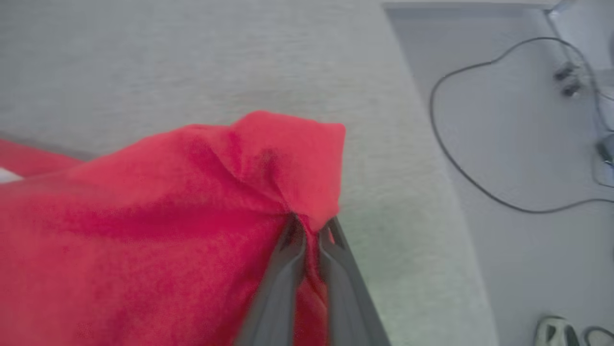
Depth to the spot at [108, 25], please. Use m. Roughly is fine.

Around 0.18m.

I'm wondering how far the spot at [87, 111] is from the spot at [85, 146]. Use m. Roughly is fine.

Just about 0.03m.

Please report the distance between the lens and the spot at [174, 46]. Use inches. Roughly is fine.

The camera is 7in from the spot at [174, 46].

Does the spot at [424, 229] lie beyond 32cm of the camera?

no

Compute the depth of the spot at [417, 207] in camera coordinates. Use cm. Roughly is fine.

Close to 16cm.

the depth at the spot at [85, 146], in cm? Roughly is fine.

Roughly 15cm.

